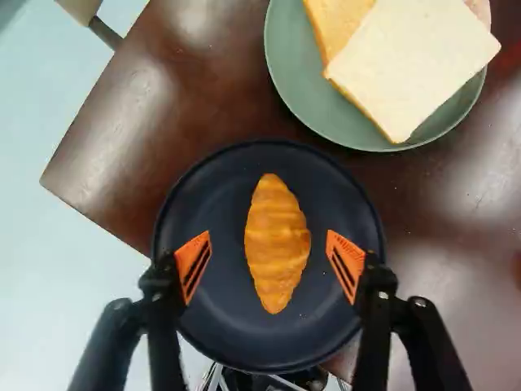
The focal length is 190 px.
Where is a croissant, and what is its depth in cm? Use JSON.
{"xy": [277, 244], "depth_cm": 17.8}
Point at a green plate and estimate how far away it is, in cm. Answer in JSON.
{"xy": [297, 90], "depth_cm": 21.9}
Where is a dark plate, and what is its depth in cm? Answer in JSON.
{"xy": [220, 326], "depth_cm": 22.2}
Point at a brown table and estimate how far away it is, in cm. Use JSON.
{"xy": [122, 163], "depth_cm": 23.5}
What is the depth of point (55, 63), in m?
0.99
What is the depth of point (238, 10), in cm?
23.1
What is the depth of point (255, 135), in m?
0.23
